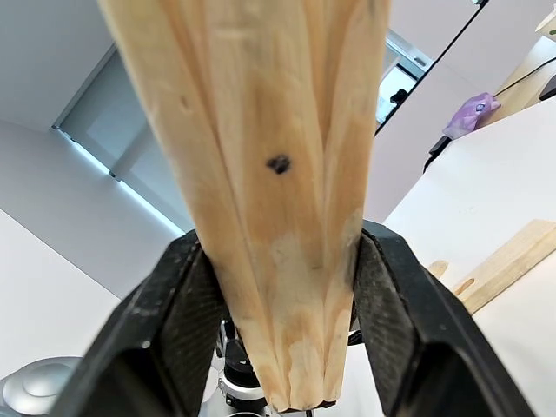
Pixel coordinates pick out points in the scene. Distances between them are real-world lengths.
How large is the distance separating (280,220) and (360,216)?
0.021 meters

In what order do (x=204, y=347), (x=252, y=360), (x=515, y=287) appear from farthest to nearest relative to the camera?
(x=515, y=287)
(x=252, y=360)
(x=204, y=347)

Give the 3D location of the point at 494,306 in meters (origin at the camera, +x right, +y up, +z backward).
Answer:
(0.228, -0.095, -0.283)

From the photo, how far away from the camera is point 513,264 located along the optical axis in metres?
0.286

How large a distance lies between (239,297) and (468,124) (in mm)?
931

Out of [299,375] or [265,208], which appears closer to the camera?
[265,208]

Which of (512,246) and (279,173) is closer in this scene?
(279,173)

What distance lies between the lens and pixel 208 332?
73mm

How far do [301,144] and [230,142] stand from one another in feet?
0.051

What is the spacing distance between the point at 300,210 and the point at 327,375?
0.088 metres

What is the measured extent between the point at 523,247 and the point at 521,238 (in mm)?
15

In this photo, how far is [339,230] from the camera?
0.069 meters

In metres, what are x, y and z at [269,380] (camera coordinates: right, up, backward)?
(-0.006, -0.072, -0.117)

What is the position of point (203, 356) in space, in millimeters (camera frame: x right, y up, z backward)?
(-21, -37, -70)

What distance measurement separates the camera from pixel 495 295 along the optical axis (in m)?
0.290

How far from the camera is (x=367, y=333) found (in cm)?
7.5

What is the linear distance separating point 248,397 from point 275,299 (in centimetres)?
26.7

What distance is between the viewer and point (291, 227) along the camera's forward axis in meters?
0.067

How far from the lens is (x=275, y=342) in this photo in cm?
9.9

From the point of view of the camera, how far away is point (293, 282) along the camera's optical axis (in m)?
0.077

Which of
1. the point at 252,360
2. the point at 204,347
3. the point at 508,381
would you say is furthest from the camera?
the point at 252,360

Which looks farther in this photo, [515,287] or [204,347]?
[515,287]

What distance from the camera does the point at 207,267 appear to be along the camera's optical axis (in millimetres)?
73
